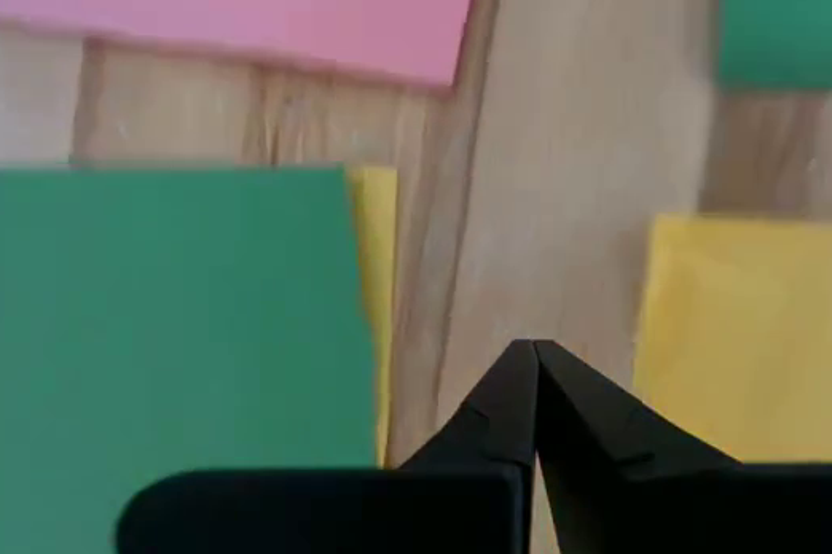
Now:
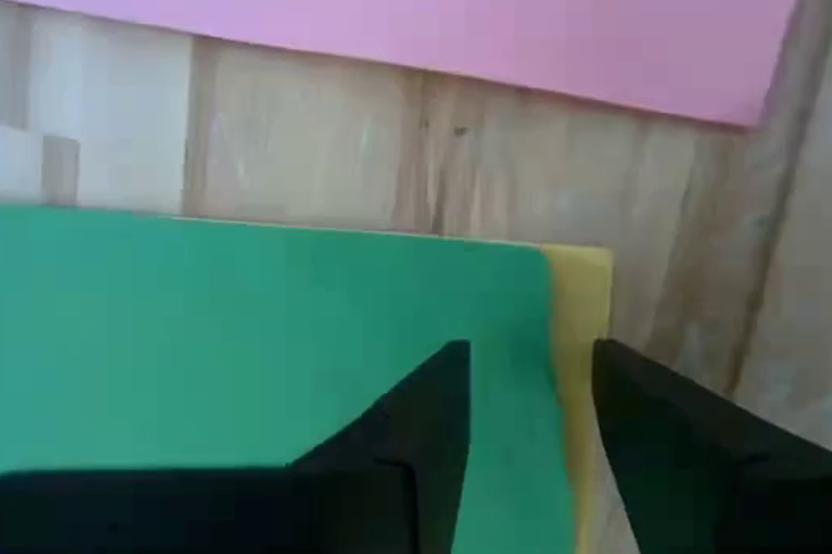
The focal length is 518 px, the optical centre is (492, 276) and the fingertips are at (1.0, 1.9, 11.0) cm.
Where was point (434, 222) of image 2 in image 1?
[271, 161]
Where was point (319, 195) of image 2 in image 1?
[184, 145]
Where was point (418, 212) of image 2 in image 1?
[259, 155]
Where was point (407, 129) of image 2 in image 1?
[251, 102]
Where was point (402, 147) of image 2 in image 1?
[247, 113]
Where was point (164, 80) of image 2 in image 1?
[56, 71]
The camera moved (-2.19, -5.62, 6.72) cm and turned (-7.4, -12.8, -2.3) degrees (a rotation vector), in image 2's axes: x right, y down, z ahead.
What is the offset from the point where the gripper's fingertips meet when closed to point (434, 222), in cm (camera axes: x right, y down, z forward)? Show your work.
Match in image 1: (271, 161)
Lens distortion: small
Corrected for the turn = (271, 161) rotated by (7.4, 12.8, 2.3) degrees = (398, 92)
Shift in y = 92 − 222 = -130 px
Pixels from centre = 92 − 276 = -184 px
Depth = (focal length × move down − pixels from centre × move ahead) / shift = (518 × (-5.62) − (-184) × 6.72) / (-130) = (-2911.16 − (-1236.48)) / (-130) = -1674.68 / (-130) = 12.9 cm
Right of the camera = (x − centre x) × depth / focal length = (434 − 492) × 12.9 / 518 = -1.4 cm
Down from the camera = (y − centre y) × depth / focal length = (222 − 276) × 12.9 / 518 = -1.3 cm
From the fingertips = (right, down, depth) − fingertips = (-1.4, -1.3, 12.9) − (1.0, 1.9, 11.0) = (-2.4, -3.2, 1.9) cm
Between the fingers? no
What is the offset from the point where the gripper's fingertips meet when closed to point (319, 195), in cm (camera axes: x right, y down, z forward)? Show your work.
Match in image 1: (184, 145)
Lens distortion: small
Corrected for the turn = (184, 145) rotated by (7.4, 12.8, 2.3) degrees = (322, 78)
Shift in y = 78 − 195 = -117 px
Pixels from centre = 78 − 276 = -198 px
Depth = (focal length × move down − pixels from centre × move ahead) / shift = (518 × (-5.62) − (-198) × 6.72) / (-117) = (-2911.16 − (-1330.56)) / (-117) = -1580.6 / (-117) = 13.5 cm
Right of the camera = (x − centre x) × depth / focal length = (319 − 492) × 13.5 / 518 = -4.5 cm
Down from the camera = (y − centre y) × depth / focal length = (195 − 276) × 13.5 / 518 = -2.1 cm
From the fingertips = (right, down, depth) − fingertips = (-4.5, -2.1, 13.5) − (1.0, 1.9, 11.0) = (-5.5, -4.0, 2.5) cm
Between the fingers? no
